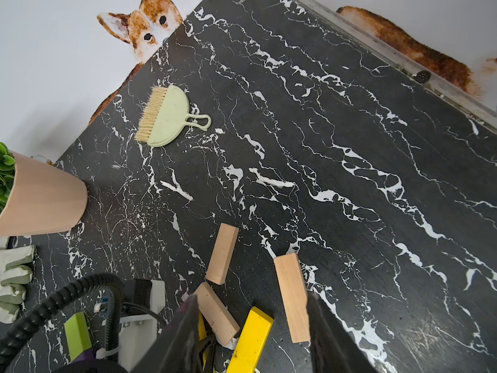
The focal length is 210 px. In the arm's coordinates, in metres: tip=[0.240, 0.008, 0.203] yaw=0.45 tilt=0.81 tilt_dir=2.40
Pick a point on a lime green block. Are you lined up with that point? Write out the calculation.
Lime green block: at (77, 330)
Where the gripper would land if it went straight down: (312, 270)
Offset right in the picture ≈ -0.384 m
Offset up in the picture ≈ -0.103 m
Picture right, in the arm's axes = (cos(yaw), sin(yaw)) = (cos(0.45), sin(0.45)) = (0.900, 0.435)
Picture up, in the arm's axes = (-sin(yaw), cos(yaw)) = (-0.435, 0.900)
Move = offset right · picture right + offset up · picture up = -0.384 · (0.900, 0.435) + (-0.103) · (-0.435, 0.900) = (-0.301, -0.260) m
Target = tip + move = (0.240, 0.008) + (-0.301, -0.260) = (-0.061, -0.252) m
Length of the move = √((-0.301)² + (-0.260)²) = 0.398 m
Lined up (within 0.02 m)? 0.398 ≥ 0.02, so no
